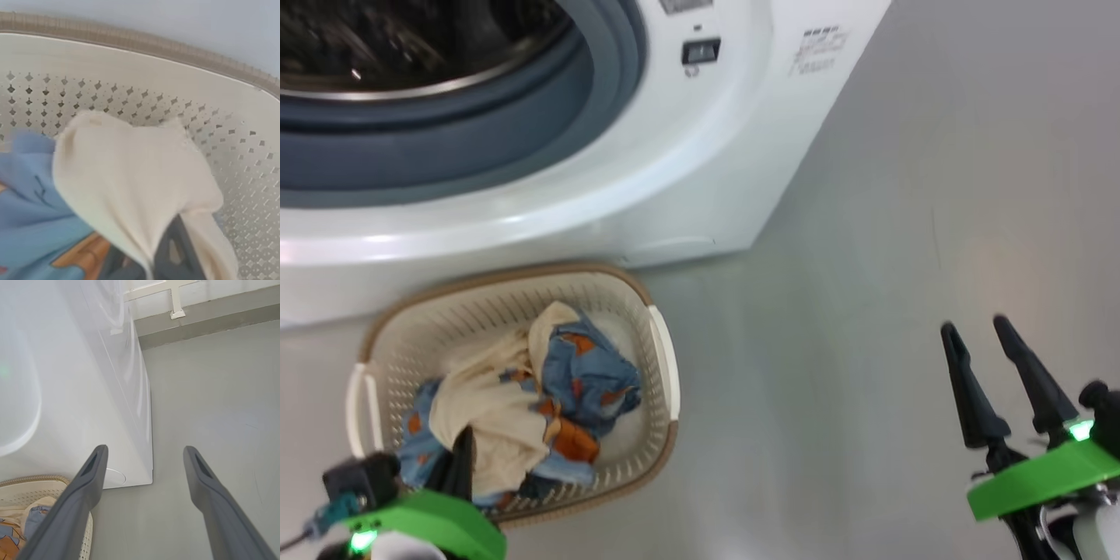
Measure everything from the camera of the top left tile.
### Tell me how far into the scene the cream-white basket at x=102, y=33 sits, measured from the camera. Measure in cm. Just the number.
23.3

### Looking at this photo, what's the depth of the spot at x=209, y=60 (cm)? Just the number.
25.5

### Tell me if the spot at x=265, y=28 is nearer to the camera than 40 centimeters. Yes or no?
Yes.

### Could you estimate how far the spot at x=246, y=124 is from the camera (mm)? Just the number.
284

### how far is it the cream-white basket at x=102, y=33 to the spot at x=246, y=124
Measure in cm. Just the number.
12.8

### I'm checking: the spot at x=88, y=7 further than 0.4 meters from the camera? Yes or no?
No.

